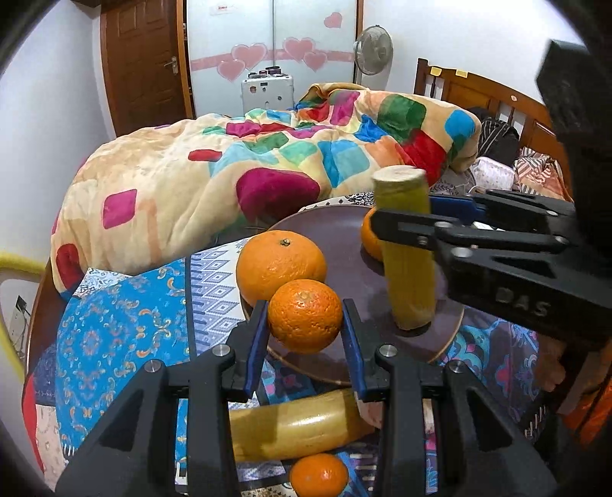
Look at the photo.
Input: Is the small orange at pixel (305, 309) small enough across to fit a 5 centimetres opening? Return JSON.
Output: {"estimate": true}
Input: Distance from camera: which is greater, the small orange at pixel (305, 309) or the plate? Return JSON.
Output: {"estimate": "plate"}
Input: How far away does the long yellow fruit at pixel (319, 423) sit from the point where this was shot? (Unit: cm) Return JSON.
Output: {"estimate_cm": 9.9}
